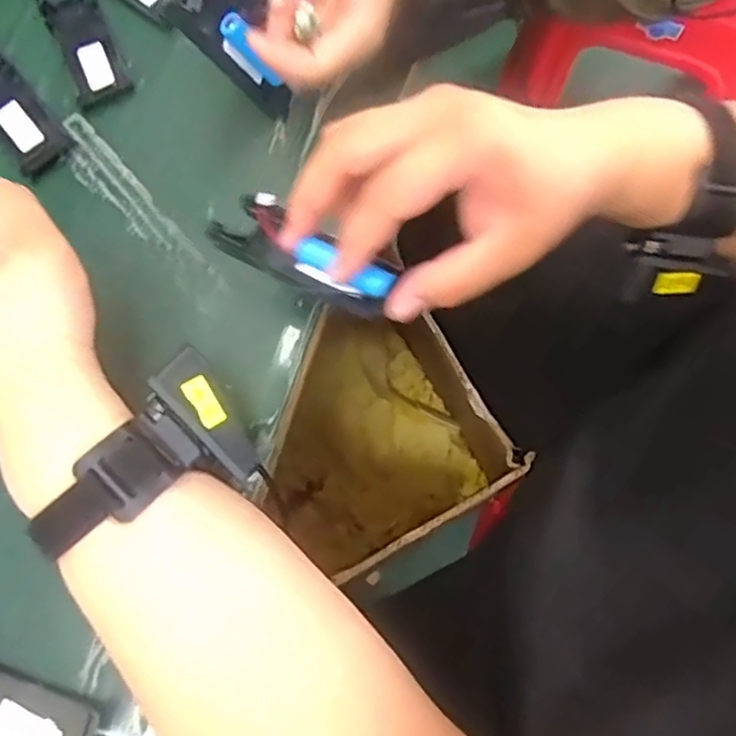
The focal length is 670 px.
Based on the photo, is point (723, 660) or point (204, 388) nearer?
point (723, 660)

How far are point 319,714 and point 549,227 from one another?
0.790ft

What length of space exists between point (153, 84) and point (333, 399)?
63.9 cm

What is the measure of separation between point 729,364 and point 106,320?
340mm

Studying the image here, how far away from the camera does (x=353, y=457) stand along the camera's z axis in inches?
40.46

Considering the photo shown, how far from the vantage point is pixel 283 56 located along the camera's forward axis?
33.7cm

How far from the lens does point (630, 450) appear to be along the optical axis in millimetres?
375

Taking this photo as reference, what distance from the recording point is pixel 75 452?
0.965 ft

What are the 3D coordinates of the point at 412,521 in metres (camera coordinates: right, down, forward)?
(0.068, 0.233, 1.021)

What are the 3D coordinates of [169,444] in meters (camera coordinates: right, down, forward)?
(-0.096, 0.037, 0.324)

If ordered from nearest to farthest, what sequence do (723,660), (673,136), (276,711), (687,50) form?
(723,660) → (276,711) → (673,136) → (687,50)

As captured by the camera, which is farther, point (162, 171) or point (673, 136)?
point (162, 171)

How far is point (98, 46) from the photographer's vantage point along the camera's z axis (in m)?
0.44

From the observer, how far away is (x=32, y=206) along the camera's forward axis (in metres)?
0.33

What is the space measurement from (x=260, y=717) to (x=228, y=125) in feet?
1.16

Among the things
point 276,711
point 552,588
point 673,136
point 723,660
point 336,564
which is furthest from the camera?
point 336,564

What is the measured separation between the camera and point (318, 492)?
1.03m

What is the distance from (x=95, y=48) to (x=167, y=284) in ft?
0.57

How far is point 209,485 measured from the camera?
328 mm

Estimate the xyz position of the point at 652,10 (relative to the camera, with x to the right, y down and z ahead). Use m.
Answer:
(0.302, -0.381, 0.689)

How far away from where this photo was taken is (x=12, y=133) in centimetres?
42.7

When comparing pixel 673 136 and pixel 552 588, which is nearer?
pixel 673 136

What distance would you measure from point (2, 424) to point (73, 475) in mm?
49
